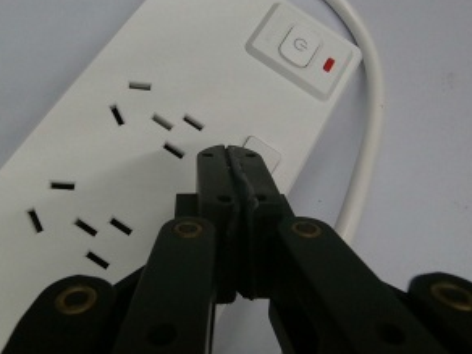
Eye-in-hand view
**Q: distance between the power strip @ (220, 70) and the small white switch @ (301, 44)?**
34mm.

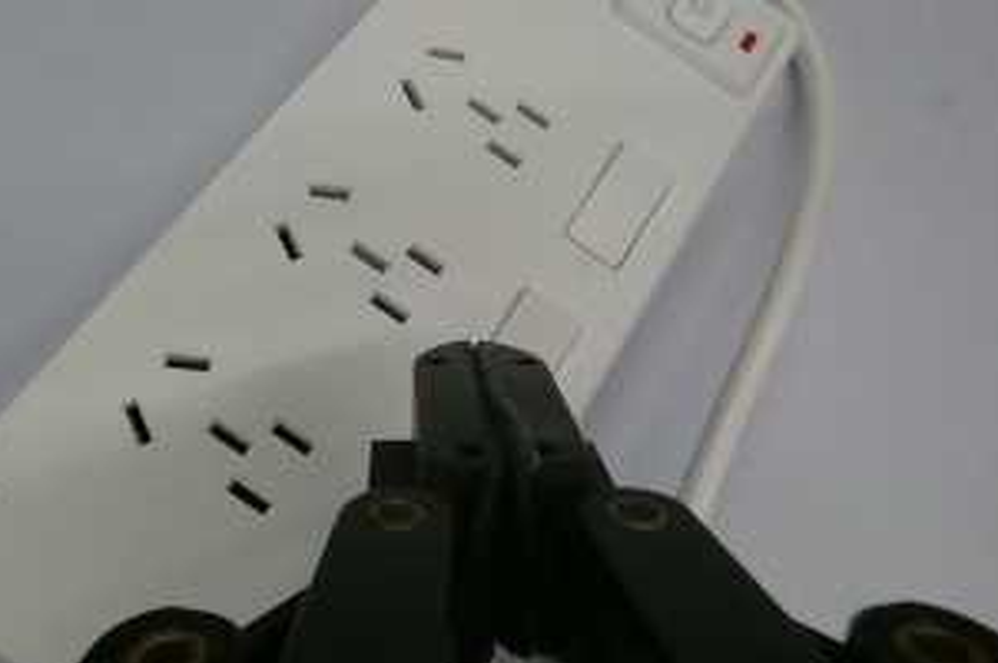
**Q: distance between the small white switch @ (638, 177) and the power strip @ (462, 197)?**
40mm.

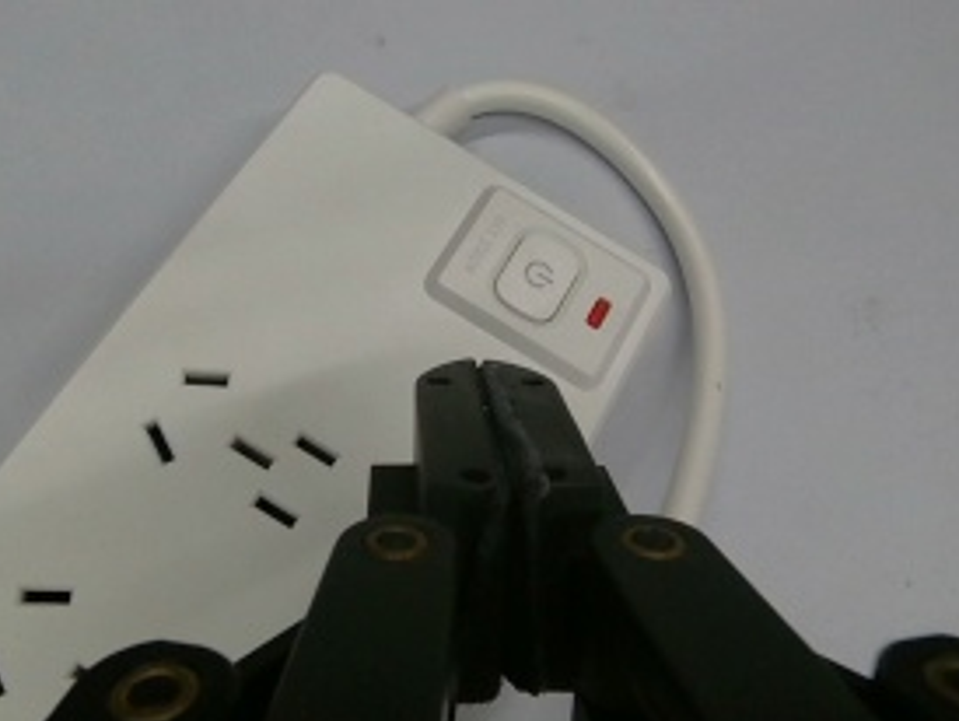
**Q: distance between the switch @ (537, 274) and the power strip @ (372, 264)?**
32mm.

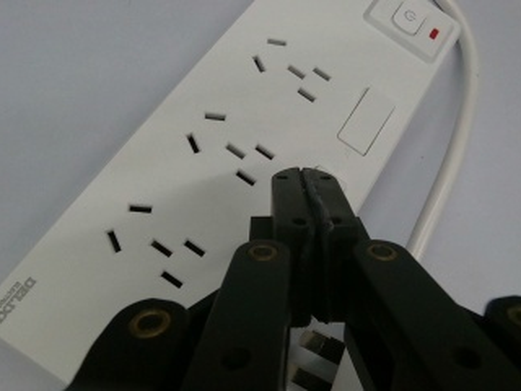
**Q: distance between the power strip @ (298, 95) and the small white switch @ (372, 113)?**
32mm.

